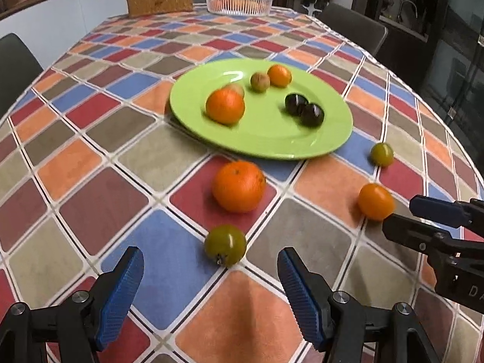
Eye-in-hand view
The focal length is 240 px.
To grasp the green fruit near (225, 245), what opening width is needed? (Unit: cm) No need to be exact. roughly 3 centimeters
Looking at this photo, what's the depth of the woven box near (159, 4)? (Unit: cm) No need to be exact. roughly 67 centimeters
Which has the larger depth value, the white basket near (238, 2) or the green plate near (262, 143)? the white basket
